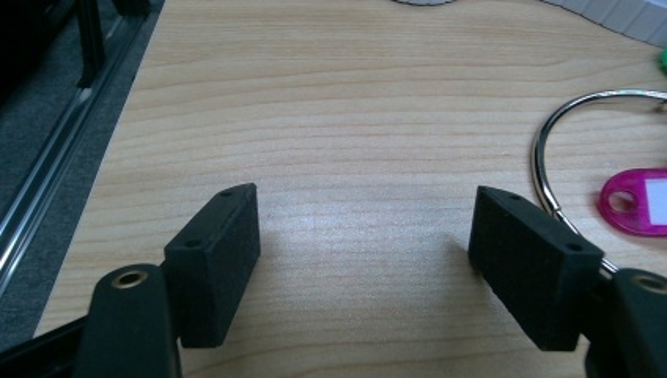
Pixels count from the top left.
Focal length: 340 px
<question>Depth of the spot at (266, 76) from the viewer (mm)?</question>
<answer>About 143mm</answer>
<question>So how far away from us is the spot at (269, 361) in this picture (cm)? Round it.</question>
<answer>About 9cm</answer>
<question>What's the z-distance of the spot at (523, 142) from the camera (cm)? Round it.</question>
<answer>About 13cm</answer>
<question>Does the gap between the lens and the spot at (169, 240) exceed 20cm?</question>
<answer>No</answer>
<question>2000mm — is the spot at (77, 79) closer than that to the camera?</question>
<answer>Yes</answer>
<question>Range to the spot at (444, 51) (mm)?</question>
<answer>About 153mm</answer>
